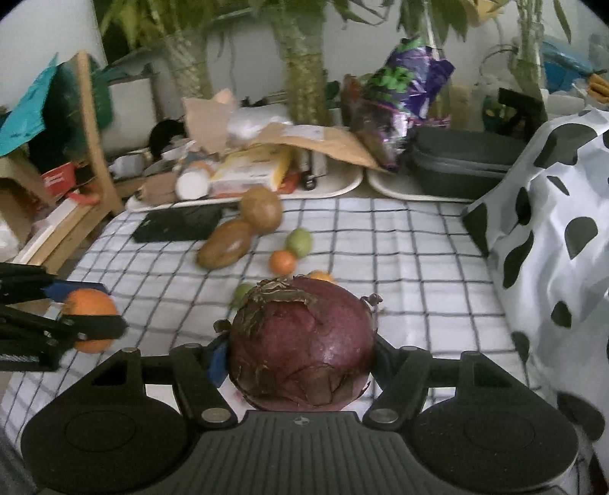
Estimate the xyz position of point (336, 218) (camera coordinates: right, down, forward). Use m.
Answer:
(0.044, -0.059, 0.357)

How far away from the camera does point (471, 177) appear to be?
295 mm

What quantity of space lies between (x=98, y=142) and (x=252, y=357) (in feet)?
3.050

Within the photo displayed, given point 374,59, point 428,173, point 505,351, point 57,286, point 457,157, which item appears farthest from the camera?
point 374,59

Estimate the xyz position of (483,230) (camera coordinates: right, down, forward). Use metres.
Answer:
(0.213, -0.040, 0.284)

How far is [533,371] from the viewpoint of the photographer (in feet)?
0.567

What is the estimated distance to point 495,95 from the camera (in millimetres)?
337

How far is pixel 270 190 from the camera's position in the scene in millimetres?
341

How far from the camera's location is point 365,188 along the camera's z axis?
39.4cm

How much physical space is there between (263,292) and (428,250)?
0.235 meters

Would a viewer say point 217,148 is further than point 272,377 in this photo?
Yes

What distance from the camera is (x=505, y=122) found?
35.5cm

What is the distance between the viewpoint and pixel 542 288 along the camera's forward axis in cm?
19.1

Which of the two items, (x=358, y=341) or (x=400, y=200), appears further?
(x=400, y=200)

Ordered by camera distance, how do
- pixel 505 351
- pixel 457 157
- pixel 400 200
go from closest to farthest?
pixel 505 351, pixel 457 157, pixel 400 200

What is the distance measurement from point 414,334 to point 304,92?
421 millimetres

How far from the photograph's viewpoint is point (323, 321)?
0.108 m

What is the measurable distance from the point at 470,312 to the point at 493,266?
0.216 feet

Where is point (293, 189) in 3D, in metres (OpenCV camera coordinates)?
(-0.012, -0.114, 0.415)

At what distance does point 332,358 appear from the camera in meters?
0.101

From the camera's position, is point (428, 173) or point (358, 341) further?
point (428, 173)

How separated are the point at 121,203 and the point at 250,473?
1.013 meters

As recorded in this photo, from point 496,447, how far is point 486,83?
583mm
